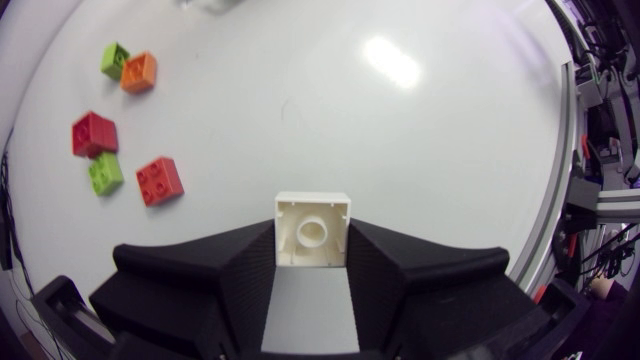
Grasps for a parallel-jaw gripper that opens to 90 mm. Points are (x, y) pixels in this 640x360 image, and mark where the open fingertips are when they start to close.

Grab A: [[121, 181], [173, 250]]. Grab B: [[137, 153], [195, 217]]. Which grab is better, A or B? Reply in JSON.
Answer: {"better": "B", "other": "misses"}

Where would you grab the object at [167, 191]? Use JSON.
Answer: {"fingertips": [[157, 143], [169, 223]]}

